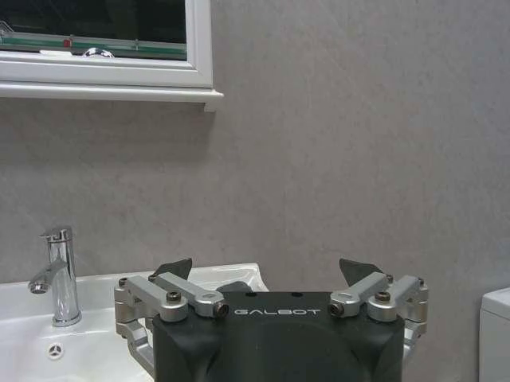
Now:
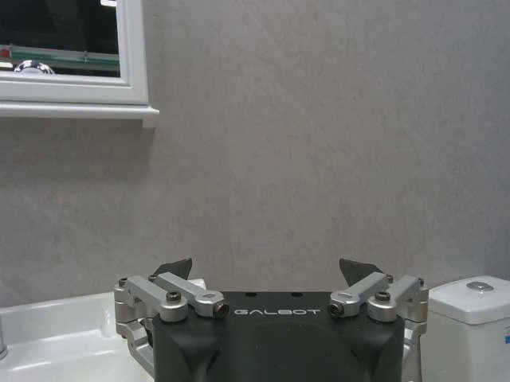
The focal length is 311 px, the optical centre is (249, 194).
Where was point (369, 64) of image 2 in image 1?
[439, 46]
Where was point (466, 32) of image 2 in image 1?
out of view
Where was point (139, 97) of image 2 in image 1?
[204, 80]
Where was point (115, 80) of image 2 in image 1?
[182, 64]
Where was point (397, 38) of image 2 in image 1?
[473, 15]
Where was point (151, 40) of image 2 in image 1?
[214, 24]
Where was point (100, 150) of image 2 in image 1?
[163, 133]
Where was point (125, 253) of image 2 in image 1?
[184, 234]
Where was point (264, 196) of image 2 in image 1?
[320, 184]
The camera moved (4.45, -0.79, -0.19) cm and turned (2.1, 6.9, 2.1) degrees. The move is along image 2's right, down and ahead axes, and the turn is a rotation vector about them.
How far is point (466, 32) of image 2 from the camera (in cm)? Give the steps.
Same point in image 1: out of view, so can't triangulate
Estimated depth ≈ 103.0 cm
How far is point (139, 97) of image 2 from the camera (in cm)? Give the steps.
Same point in image 1: (204, 80)
Lens distortion: small
Corrected for the turn = (204, 80) rotated by (-2.1, -6.9, -2.1) degrees = (162, 92)
Shift in x = 162 - 139 = 23 px
Pixels from centre = 162 - 249 = -87 px
Depth = (focal length × move right - pixels from centre × move ahead) / shift = (311 × 4.45 - (-87) × (-0.19)) / 23 = (1383.95 - 16.53) / 23 = 1367.42 / 23 = 59.5 cm
